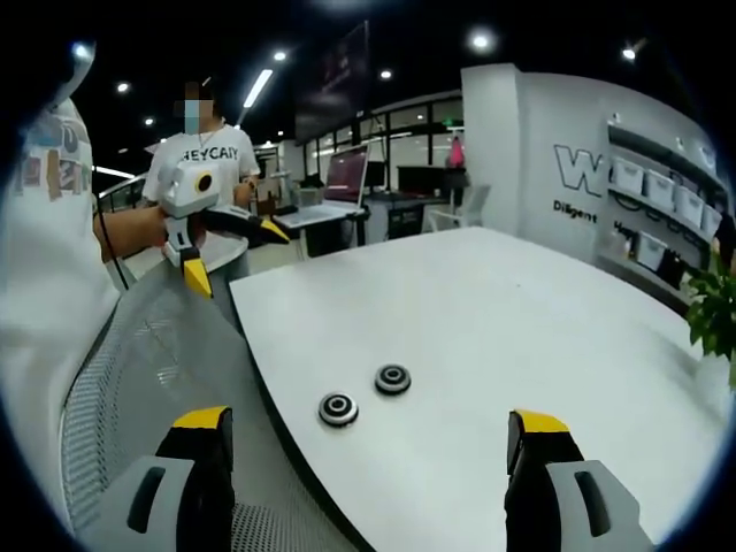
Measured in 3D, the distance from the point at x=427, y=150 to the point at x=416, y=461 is 351.8 centimeters.
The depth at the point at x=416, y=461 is 19.5 centimeters.
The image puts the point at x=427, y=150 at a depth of 288.9 centimeters.
